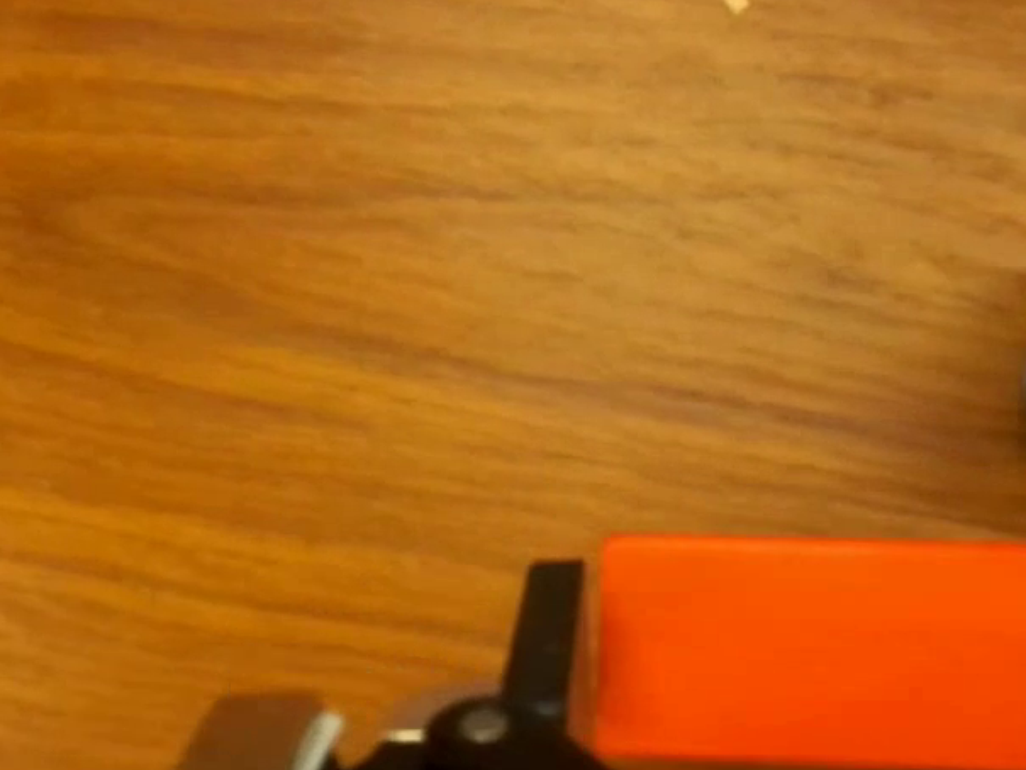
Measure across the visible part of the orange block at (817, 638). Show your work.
Real span ≈ 3.0 cm
Edge pixels: (812, 766), (821, 539)
Span in pixels = √((821 - 812)² + (766 - 539)²) = 227 px
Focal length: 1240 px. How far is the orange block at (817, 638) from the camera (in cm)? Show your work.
Distance = focal length · real span / span in pixels = 1240 · 3.0 / 227 = 16.4 cm
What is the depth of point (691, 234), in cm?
20.1
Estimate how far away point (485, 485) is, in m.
0.20
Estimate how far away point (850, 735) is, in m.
0.16
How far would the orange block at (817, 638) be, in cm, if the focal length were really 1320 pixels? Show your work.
Distance = focal length · real span / span in pixels = 1320 · 3.0 / 227 = 17.4 cm
